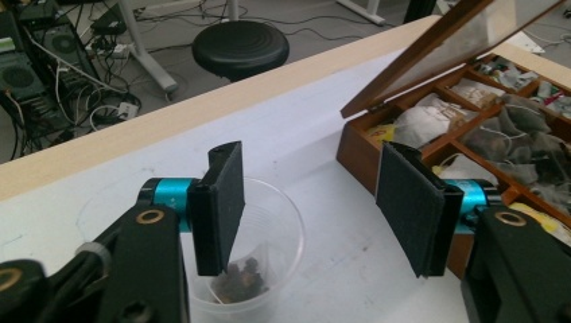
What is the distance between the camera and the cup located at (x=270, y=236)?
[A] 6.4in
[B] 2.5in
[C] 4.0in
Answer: [A] 6.4in
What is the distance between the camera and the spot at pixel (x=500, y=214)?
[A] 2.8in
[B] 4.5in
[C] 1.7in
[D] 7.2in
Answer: [A] 2.8in
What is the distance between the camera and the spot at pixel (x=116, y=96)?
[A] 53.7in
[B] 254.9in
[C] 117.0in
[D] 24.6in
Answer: [A] 53.7in
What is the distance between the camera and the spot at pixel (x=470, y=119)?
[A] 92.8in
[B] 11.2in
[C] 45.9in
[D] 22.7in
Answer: [B] 11.2in
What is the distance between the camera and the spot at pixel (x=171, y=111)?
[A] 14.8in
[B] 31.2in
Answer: [A] 14.8in
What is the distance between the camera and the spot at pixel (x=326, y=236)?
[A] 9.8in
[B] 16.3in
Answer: [A] 9.8in
